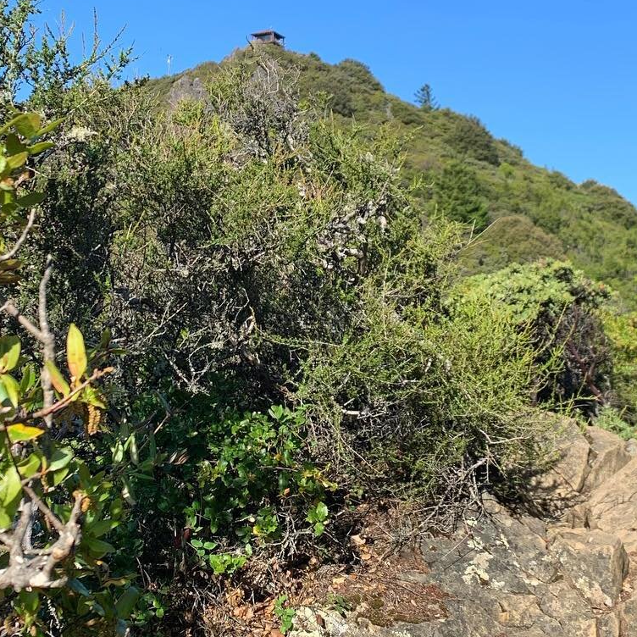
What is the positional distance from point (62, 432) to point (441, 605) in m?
4.71

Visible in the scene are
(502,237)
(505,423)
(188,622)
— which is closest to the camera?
(188,622)

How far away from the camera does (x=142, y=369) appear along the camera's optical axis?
285 inches

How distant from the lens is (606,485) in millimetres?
8374

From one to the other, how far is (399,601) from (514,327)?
3531mm

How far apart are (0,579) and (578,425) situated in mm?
9112

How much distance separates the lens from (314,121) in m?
11.4

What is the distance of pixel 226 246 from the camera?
776 centimetres

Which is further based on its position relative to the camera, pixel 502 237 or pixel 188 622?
pixel 502 237

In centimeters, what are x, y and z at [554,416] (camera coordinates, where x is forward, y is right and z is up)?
(793, 209, -87)

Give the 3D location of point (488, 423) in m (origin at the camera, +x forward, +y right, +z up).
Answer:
(7.63, 1.46, -0.90)

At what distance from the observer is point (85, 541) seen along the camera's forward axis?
6.67 feet

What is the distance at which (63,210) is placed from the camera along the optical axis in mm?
6721

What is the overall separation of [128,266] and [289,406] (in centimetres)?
185

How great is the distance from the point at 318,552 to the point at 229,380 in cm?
164

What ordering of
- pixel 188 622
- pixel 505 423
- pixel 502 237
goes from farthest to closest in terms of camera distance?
pixel 502 237 → pixel 505 423 → pixel 188 622

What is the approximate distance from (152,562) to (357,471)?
190cm

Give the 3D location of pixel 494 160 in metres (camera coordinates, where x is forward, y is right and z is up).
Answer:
(50.85, 9.66, 8.55)

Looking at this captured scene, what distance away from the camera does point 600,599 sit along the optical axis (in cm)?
672

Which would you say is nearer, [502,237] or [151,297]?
[151,297]

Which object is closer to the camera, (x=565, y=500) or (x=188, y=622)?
(x=188, y=622)

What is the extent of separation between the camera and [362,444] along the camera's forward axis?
25.1ft

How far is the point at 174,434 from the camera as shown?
6.79m
